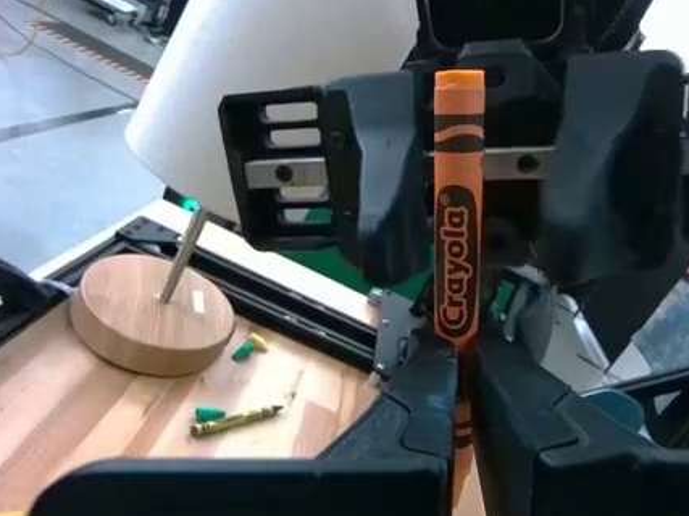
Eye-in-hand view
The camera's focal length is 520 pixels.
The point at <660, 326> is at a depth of 284.2 centimetres.
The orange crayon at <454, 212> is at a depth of 9.3 centimetres.
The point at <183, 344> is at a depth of 48.0 centimetres.
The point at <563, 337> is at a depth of 324.6 centimetres.
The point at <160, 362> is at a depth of 47.2 centimetres.
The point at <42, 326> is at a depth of 47.6 centimetres.
